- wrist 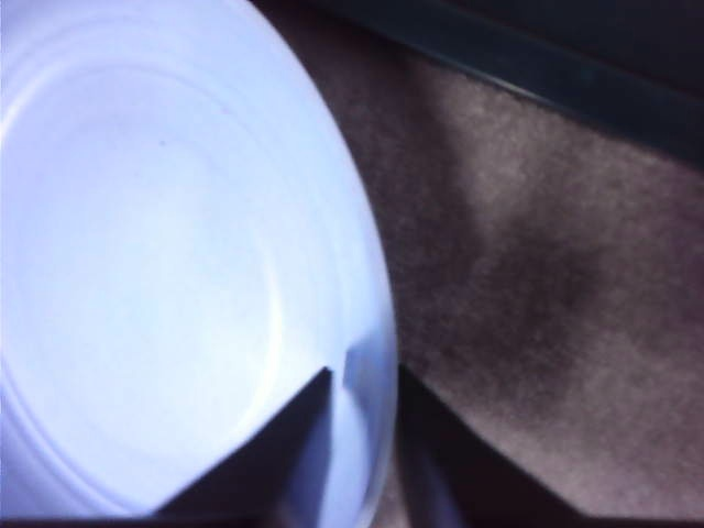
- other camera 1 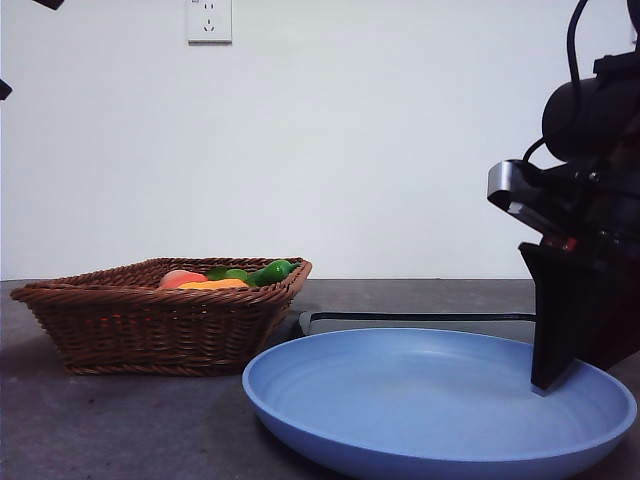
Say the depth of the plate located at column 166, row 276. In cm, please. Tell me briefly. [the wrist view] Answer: Depth: 14.0 cm.
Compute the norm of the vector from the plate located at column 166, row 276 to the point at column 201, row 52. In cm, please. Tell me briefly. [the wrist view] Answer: That's roughly 6.0 cm.
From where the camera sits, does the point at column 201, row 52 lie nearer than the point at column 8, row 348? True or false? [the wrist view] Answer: true
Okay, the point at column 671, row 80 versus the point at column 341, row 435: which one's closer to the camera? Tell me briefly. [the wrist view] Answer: Should be the point at column 671, row 80.
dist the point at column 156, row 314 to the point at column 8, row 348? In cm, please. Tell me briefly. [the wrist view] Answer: About 6.0 cm, straight-line.
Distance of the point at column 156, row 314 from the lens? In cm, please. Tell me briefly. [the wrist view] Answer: That's 14.3 cm.
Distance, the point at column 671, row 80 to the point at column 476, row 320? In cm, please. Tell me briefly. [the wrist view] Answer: Just about 6.4 cm.
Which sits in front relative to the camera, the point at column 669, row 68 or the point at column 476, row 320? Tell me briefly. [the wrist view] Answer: The nearer one is the point at column 669, row 68.
